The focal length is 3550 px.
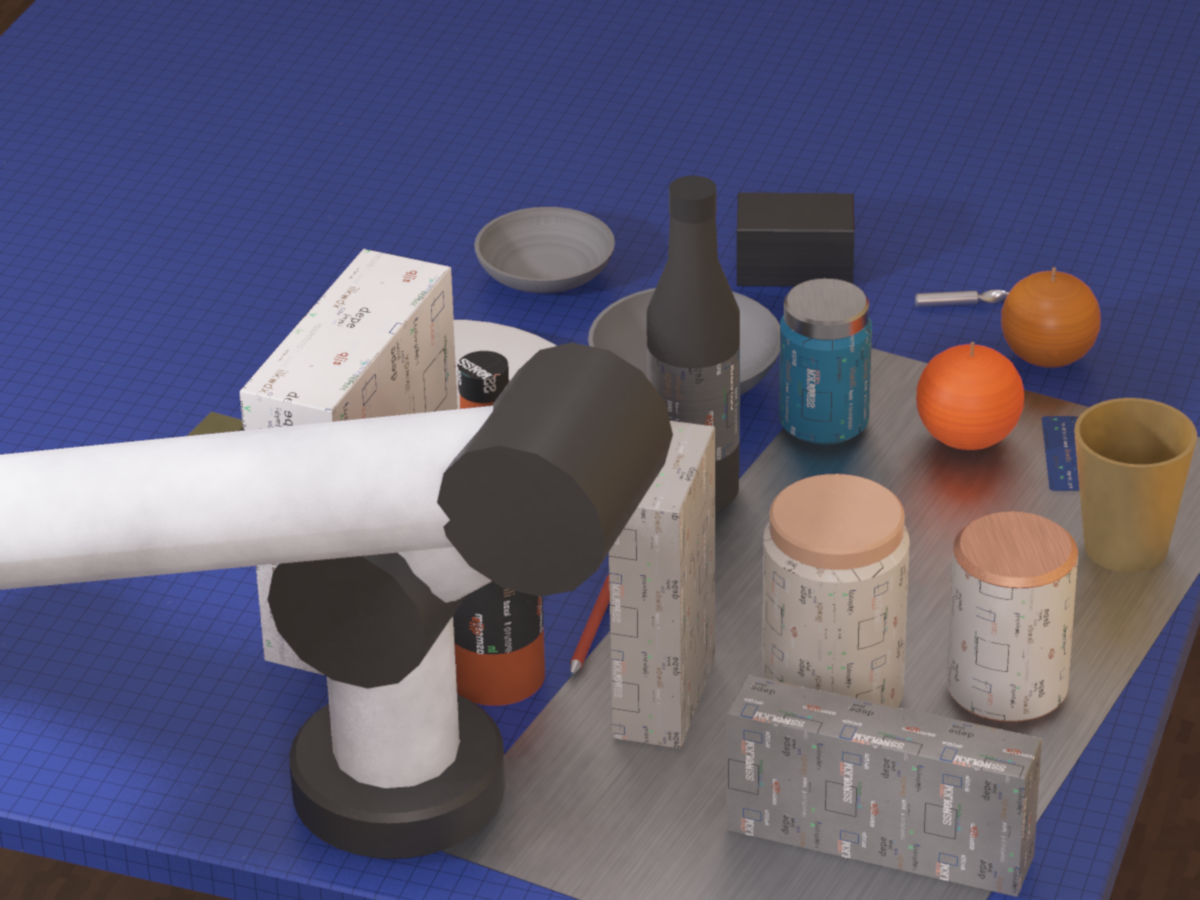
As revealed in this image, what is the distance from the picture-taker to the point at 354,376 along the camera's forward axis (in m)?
2.103

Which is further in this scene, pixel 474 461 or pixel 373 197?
pixel 373 197

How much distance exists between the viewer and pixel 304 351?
6.973ft

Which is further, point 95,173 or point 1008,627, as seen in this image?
point 95,173

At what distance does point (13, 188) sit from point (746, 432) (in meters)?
0.640

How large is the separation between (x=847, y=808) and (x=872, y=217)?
0.713 m

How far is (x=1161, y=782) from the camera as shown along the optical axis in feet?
11.117

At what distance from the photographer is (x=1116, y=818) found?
6.806 ft

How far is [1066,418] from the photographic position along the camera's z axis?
94.77 inches

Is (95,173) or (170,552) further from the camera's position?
(95,173)

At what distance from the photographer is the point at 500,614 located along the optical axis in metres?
2.130

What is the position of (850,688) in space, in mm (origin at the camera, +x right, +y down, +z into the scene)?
(149, 142, 2113)

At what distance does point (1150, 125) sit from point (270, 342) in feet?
2.351

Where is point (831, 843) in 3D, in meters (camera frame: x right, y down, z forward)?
(0.134, 0.227, 2.046)

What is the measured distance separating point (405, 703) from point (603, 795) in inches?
5.92

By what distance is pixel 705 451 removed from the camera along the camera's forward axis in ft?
6.827

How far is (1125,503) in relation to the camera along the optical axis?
2.227m
